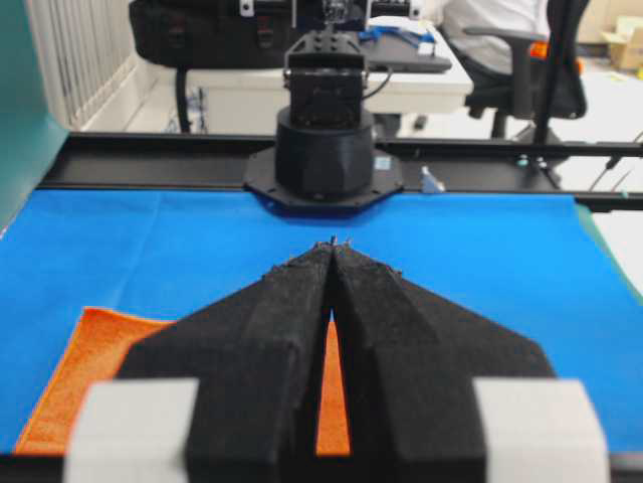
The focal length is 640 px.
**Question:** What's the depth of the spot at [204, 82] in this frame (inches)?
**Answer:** About 56.6 in

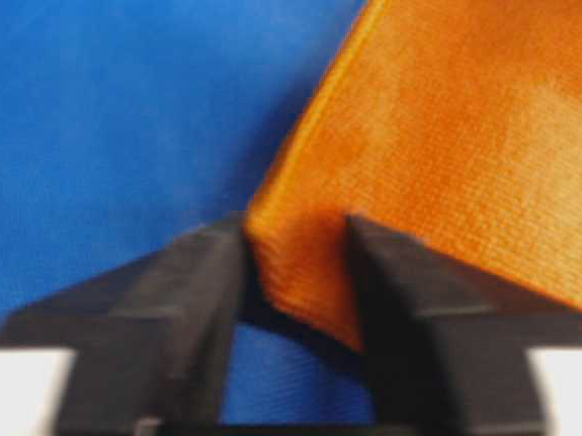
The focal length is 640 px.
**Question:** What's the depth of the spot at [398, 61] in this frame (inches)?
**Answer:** About 7.6 in

